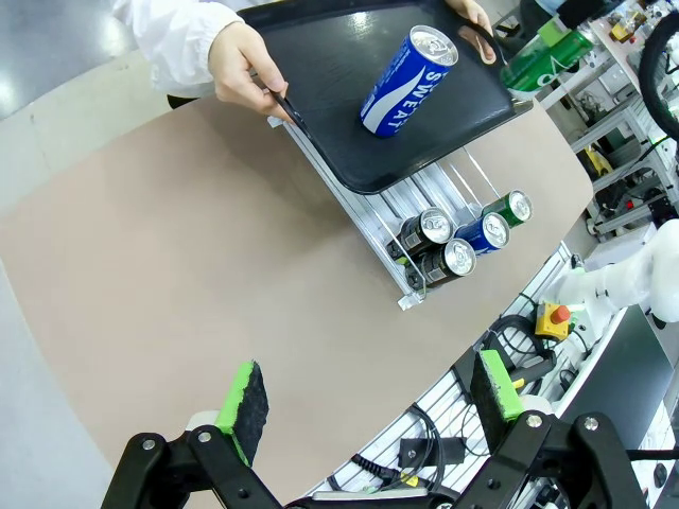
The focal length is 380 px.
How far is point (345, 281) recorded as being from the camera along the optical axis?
573 mm

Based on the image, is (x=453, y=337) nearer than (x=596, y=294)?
Yes

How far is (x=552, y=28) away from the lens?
0.28 metres

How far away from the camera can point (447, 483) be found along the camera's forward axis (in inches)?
26.57

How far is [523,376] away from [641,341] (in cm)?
54.6

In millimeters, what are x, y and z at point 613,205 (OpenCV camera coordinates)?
(1777, -350, 2017)

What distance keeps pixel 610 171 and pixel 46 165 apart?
3043mm

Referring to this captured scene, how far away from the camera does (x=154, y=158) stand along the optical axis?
20.59 inches

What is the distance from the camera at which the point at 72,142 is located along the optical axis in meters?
1.30

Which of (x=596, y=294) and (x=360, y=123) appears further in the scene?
(x=596, y=294)

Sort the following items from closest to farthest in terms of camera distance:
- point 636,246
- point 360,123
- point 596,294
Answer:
point 360,123 → point 596,294 → point 636,246

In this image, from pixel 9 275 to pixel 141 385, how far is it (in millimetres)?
264

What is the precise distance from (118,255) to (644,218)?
8.403ft

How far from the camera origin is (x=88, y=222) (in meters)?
0.47

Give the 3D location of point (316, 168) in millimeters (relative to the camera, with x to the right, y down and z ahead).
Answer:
(-35, -146, 603)

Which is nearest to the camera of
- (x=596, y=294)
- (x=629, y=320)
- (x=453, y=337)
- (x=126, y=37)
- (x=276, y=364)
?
(x=276, y=364)

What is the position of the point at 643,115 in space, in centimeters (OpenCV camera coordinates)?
(164.4, -77.8, 149.1)

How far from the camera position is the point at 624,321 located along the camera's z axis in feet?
2.92

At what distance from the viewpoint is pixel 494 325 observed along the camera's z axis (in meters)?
0.81

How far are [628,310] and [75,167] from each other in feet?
4.50

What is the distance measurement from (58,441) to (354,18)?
1491 mm

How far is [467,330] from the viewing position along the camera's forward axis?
620 mm

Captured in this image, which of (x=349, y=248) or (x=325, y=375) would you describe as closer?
(x=325, y=375)
